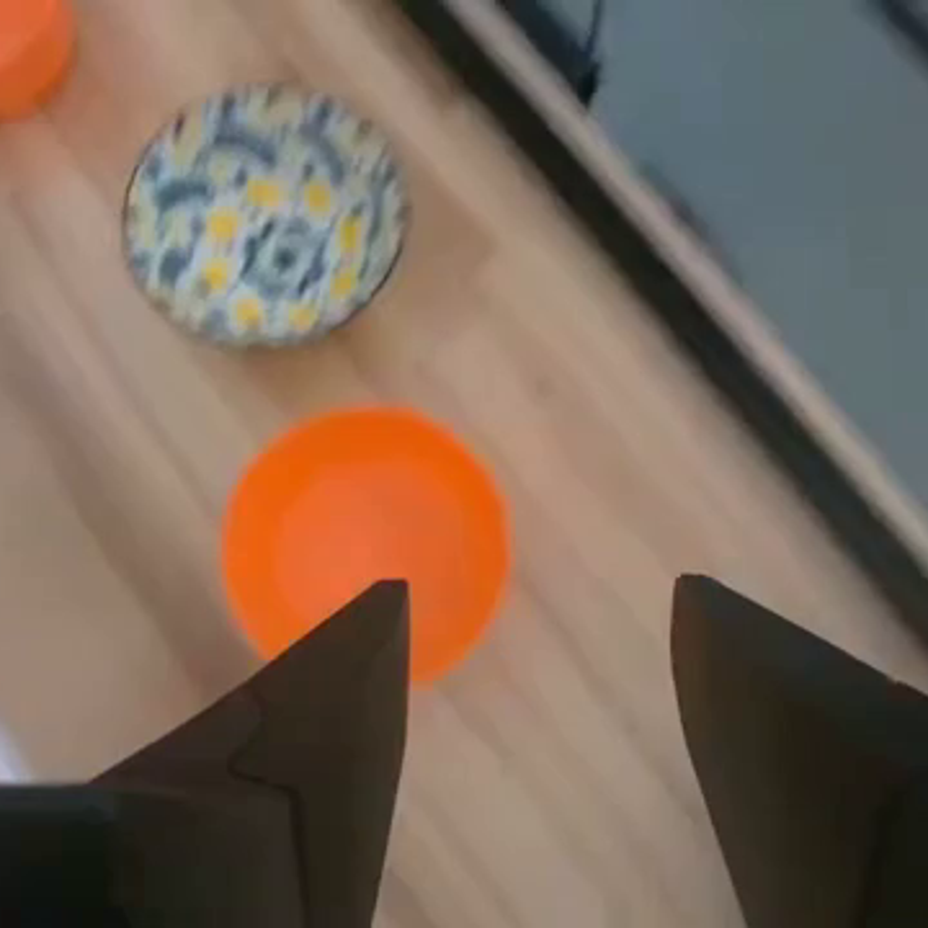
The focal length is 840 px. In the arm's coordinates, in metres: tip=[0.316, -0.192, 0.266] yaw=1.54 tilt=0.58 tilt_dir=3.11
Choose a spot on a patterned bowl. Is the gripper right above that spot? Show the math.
Patterned bowl: at (264, 194)
Where the gripper would land: (490, 642)
Offset right in the picture ≈ -0.109 m
Offset up in the picture ≈ 0.212 m
Picture right, in the arm's axes = (cos(yaw), sin(yaw)) = (cos(1.54), sin(1.54)) = (0.031, 1.000)
Picture up, in the arm's axes = (-sin(yaw), cos(yaw)) = (-1.000, 0.031)
Move = offset right · picture right + offset up · picture up = -0.109 · (0.031, 1.000) + 0.212 · (-1.000, 0.031) = (-0.215, -0.102) m
Target = tip + move = (0.316, -0.192) + (-0.215, -0.102) = (0.101, -0.294) m
Length of the move = √((-0.215)² + (-0.102)²) = 0.238 m
Lined up (within 0.02 m)? 0.238 ≥ 0.02, so no
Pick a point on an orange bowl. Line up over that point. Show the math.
Orange bowl: at (367, 503)
Where the gripper would land: (490, 642)
Offset right in the picture ≈ -0.057 m
Offset up in the picture ≈ 0.063 m
Picture right, in the arm's axes = (cos(yaw), sin(yaw)) = (cos(1.54), sin(1.54)) = (0.031, 1.000)
Picture up, in the arm's axes = (-sin(yaw), cos(yaw)) = (-1.000, 0.031)
Move = offset right · picture right + offset up · picture up = -0.057 · (0.031, 1.000) + 0.063 · (-1.000, 0.031) = (-0.065, -0.055) m
Target = tip + move = (0.316, -0.192) + (-0.065, -0.055) = (0.251, -0.247) m
Length of the move = √((-0.065)² + (-0.055)²) = 0.085 m
Lined up before moving (within 0.02 m)? 0.085 ≥ 0.02, so no
